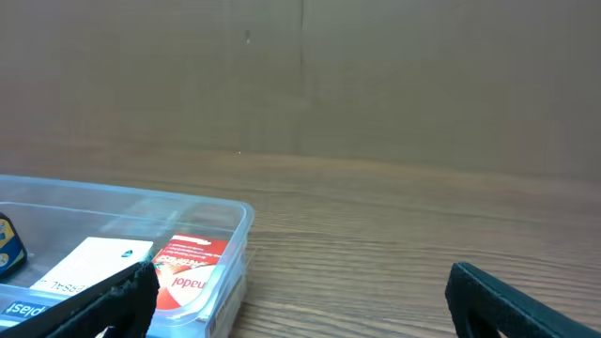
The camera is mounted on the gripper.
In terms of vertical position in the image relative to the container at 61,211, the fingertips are further down.
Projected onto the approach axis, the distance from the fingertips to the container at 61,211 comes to 212 mm.
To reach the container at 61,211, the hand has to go left.
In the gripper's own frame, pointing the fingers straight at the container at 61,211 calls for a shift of 265 mm left and 113 mm down.
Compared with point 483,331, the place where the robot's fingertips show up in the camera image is higher.
